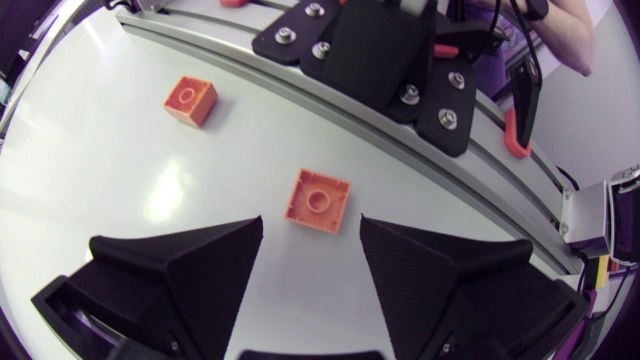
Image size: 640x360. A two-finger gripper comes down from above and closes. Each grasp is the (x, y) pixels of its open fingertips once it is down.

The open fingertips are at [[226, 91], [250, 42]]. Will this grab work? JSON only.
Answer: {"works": false, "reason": "finger_hits_object"}

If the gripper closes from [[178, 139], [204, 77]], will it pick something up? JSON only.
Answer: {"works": true}

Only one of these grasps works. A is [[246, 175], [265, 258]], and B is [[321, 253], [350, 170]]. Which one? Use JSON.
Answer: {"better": "B", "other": "misses"}

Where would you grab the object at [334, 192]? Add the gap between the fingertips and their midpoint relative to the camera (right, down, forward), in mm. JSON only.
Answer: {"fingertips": [[276, 191], [356, 216]], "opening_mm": 54, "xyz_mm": [4, 26, 144]}

